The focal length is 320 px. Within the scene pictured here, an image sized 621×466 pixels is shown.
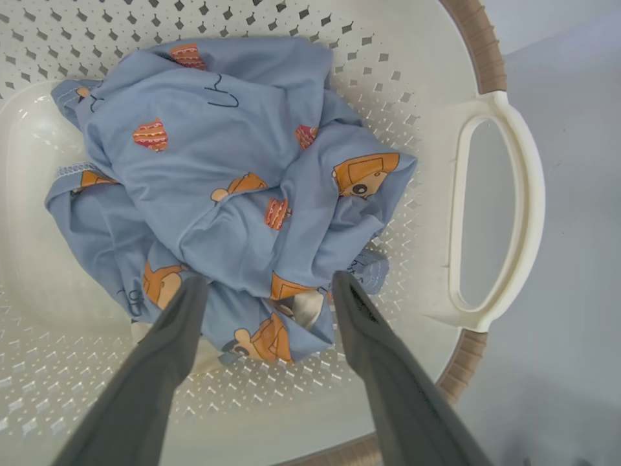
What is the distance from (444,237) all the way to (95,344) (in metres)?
0.211

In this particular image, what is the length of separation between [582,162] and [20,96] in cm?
54.4

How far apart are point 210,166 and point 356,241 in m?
0.082

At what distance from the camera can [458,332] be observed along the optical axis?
162mm

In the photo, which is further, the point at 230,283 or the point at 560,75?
the point at 560,75

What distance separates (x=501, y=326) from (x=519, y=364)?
0.060 m

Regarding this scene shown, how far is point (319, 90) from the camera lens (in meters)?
0.168

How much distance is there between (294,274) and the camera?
158 mm

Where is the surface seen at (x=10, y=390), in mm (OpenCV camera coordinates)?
(-145, 77, 138)

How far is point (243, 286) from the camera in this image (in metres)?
0.153

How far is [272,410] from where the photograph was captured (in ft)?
0.514

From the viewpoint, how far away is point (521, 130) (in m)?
0.140

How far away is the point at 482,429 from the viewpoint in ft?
1.210

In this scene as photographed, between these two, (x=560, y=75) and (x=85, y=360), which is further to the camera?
(x=560, y=75)

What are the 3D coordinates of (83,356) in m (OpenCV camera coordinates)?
(-0.133, 0.073, 0.174)

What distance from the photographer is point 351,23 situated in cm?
15.4

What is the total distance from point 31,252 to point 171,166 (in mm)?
122

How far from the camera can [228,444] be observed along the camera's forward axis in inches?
5.43

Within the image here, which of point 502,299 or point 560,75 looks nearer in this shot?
point 502,299

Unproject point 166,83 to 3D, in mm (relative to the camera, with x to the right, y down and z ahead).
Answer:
(-72, -75, 152)

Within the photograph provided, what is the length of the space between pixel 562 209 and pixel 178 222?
0.425m
